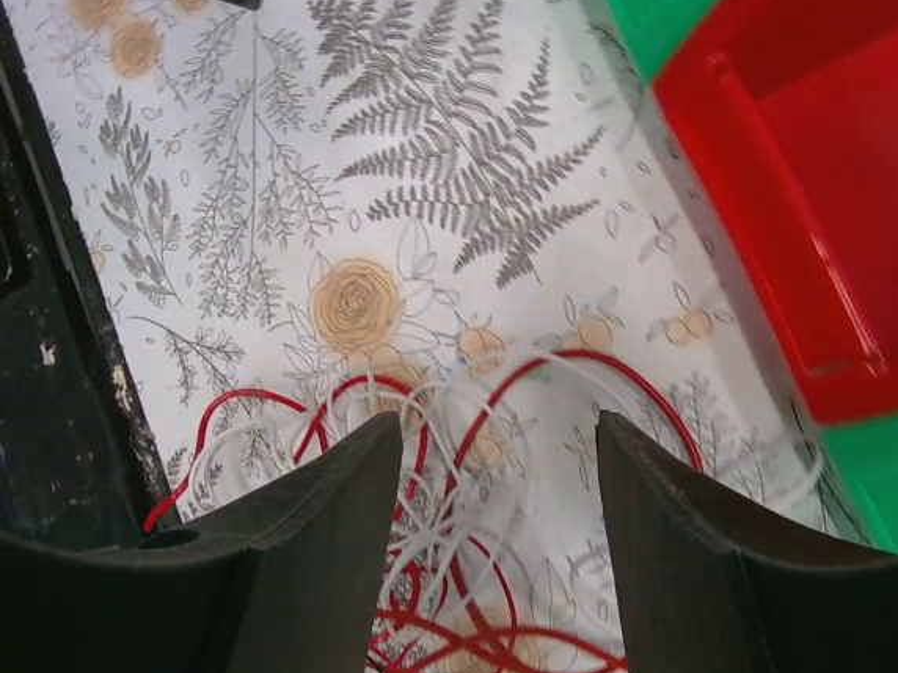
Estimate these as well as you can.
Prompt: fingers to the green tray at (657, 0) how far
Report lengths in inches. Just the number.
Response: 5.5

